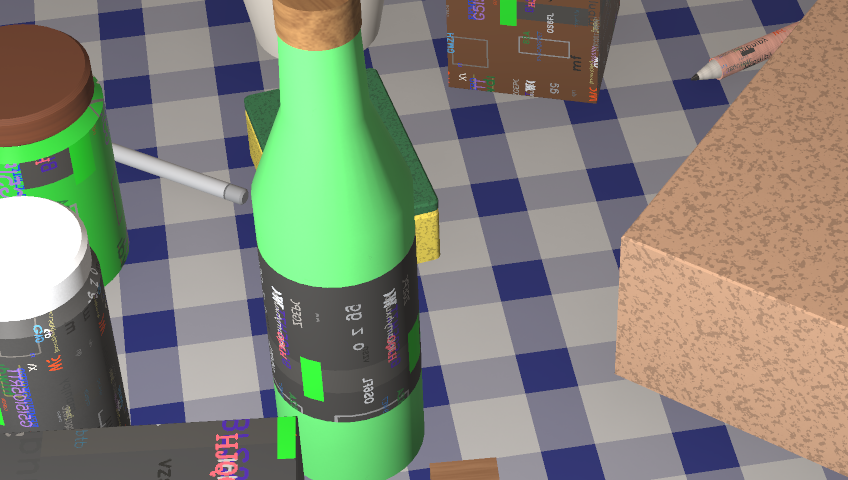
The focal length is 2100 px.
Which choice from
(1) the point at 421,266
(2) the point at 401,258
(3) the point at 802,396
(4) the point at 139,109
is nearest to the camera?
(2) the point at 401,258

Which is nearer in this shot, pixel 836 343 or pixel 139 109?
pixel 836 343

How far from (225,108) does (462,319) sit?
18.5 centimetres

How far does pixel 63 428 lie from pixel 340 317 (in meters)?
0.126

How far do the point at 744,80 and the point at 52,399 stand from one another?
396 millimetres

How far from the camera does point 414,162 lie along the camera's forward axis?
0.936 metres

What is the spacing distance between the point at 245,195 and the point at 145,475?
205mm

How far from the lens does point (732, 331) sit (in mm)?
830

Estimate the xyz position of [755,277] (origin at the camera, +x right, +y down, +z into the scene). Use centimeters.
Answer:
(12.9, 1.5, 81.4)

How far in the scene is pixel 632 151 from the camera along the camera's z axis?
991 mm

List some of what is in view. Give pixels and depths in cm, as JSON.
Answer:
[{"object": "bottle", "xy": [338, 254], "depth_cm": 75.8}]

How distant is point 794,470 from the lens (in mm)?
849

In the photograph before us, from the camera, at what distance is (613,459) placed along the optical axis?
0.856m

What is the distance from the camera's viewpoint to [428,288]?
930mm

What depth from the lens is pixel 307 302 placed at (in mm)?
778

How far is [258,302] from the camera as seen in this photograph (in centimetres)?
92.7

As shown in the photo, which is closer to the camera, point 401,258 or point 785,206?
point 401,258

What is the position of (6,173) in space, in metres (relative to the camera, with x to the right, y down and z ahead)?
(-0.172, -0.027, 0.864)
